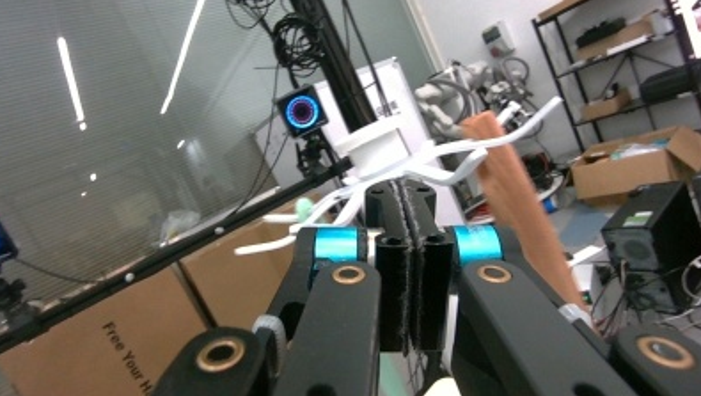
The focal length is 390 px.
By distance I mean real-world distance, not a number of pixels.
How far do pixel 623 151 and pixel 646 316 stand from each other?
4.165ft

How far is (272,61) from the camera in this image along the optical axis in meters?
3.041

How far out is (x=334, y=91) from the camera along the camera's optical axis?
52.87 inches

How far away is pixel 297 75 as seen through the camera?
1.312 metres

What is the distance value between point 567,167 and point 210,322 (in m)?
2.598

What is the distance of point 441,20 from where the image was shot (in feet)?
11.278

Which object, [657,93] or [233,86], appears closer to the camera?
[657,93]

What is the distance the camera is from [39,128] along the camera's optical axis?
2245 mm

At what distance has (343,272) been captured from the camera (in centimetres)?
7.0

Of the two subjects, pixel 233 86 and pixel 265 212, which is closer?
pixel 265 212

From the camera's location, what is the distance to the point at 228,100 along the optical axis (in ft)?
9.285

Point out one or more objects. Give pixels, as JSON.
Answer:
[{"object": "brown blade", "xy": [511, 194]}, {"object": "hook ring", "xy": [398, 167]}]

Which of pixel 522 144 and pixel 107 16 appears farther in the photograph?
pixel 522 144

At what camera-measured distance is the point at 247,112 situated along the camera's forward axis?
2.888 m

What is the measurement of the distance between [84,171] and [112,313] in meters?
1.185

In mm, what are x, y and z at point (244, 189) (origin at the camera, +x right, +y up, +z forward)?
(-773, 65, 2818)

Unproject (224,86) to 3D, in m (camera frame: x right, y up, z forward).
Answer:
(-0.920, 0.818, 2.826)

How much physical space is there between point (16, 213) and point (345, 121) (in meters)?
2.016
